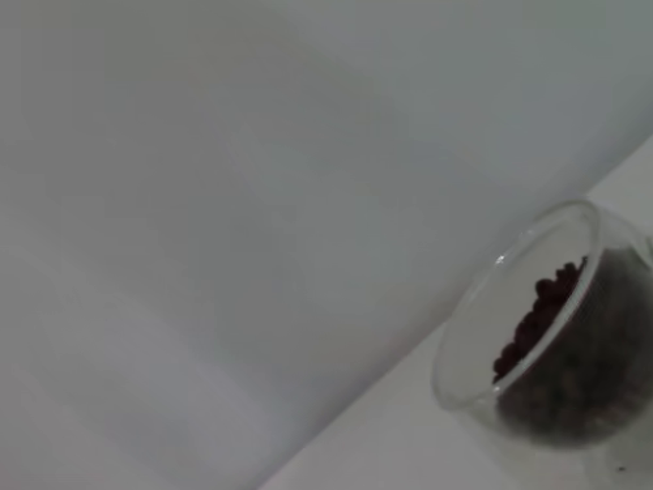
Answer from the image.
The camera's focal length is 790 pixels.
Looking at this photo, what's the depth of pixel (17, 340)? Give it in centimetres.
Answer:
about 65.3 cm
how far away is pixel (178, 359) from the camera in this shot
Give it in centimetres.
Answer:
about 63.9 cm
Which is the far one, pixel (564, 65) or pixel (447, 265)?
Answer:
pixel (447, 265)
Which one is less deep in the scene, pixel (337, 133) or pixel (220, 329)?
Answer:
pixel (337, 133)
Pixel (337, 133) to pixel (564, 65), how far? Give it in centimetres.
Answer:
about 14.6 cm
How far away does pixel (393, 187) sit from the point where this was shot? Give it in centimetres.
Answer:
about 53.1 cm
